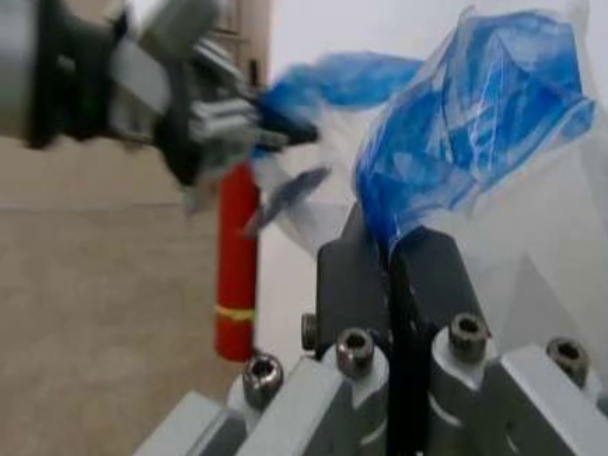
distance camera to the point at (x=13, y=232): 1.61 m
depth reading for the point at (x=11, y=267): 1.36 m
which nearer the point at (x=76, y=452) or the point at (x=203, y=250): the point at (x=76, y=452)
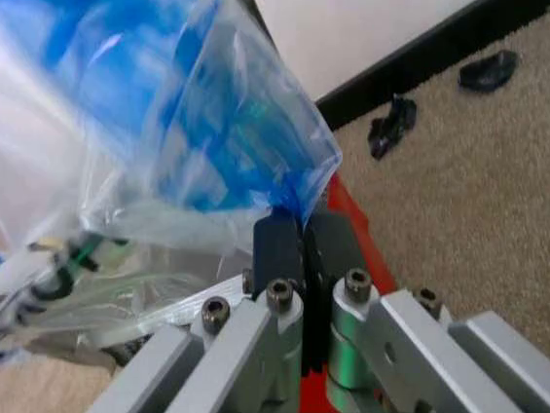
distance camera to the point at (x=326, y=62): 0.46 m
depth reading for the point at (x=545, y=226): 0.27 m
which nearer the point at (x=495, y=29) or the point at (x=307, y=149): the point at (x=307, y=149)
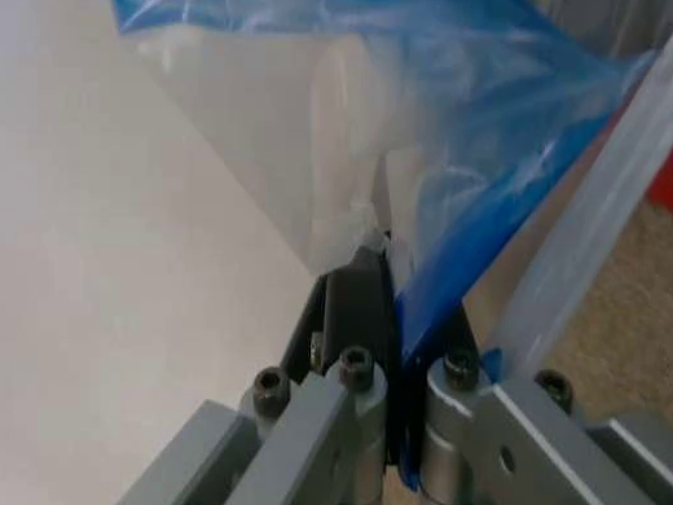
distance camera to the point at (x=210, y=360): 0.51 m
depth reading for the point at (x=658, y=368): 0.25 m
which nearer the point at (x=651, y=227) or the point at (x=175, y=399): the point at (x=651, y=227)
